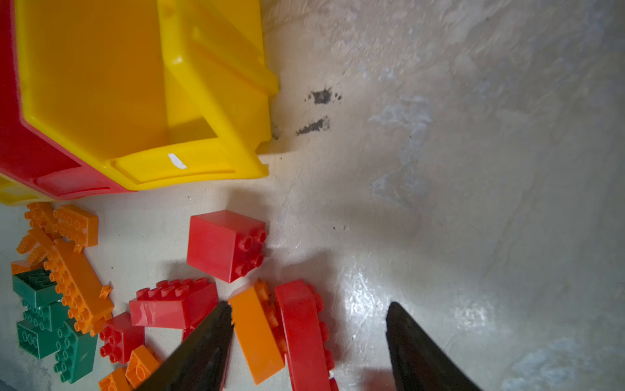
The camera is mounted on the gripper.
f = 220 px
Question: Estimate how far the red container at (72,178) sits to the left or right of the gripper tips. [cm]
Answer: It comes to 19.6 centimetres to the left.

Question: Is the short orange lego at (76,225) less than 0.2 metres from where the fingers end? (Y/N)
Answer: N.

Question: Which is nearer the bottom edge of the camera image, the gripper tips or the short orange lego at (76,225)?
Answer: The gripper tips are closer to the bottom edge than the short orange lego at (76,225).

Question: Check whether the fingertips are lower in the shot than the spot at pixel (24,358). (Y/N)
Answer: N.

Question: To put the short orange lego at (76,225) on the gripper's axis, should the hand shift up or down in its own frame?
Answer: Shift down.

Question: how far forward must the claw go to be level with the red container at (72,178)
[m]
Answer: Still 0.109 metres.

